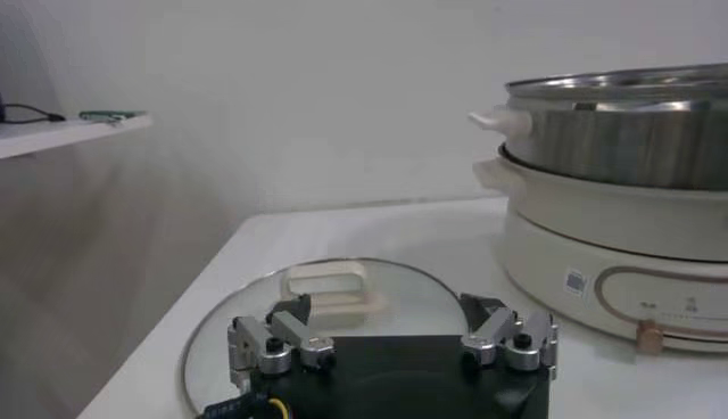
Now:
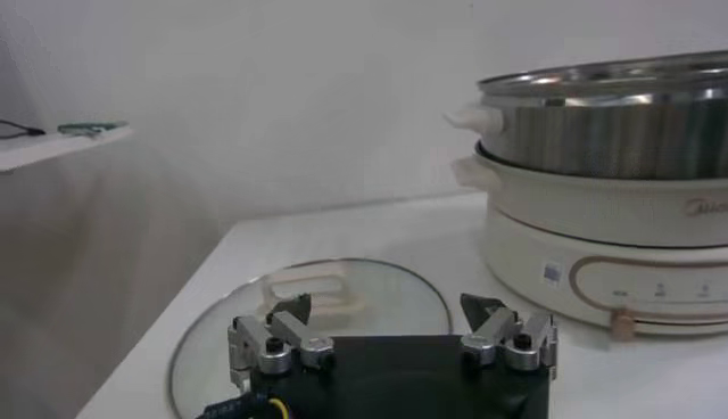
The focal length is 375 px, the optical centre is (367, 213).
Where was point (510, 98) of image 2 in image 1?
[538, 101]
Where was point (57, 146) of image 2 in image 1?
[77, 132]
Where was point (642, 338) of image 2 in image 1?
[671, 354]
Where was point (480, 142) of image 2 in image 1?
[505, 145]
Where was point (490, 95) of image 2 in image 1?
[518, 97]
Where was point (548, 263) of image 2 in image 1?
[572, 272]
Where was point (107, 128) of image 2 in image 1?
[127, 116]
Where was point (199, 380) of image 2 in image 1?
[212, 373]
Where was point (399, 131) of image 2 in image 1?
[417, 132]
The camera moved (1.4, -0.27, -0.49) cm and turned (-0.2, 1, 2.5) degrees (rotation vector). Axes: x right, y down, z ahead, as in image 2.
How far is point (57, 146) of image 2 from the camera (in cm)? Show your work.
Match in image 1: (77, 132)
Lens distortion: small
Corrected for the turn = (77, 132) rotated by (0.2, -1, -2.5) degrees = (63, 143)
Disparity in x = 63 - 57 = 6 px, too small to triangulate
Depth ≈ 44.2 cm
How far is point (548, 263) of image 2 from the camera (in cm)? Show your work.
Match in image 1: (572, 272)
Lens distortion: small
Corrected for the turn = (572, 272) rotated by (0.2, -1, -2.5) degrees = (566, 261)
Disparity in x = 566 - 548 = 18 px
Pixels from centre = 566 - 367 = 199 px
Depth = (focal length * move right - pixels from centre * move ahead) / disparity = (375 * 1.4 - 199 * (-0.49)) / 18 = (525 - (-97.51)) / 18 = 622.51 / 18 = 34.6 cm
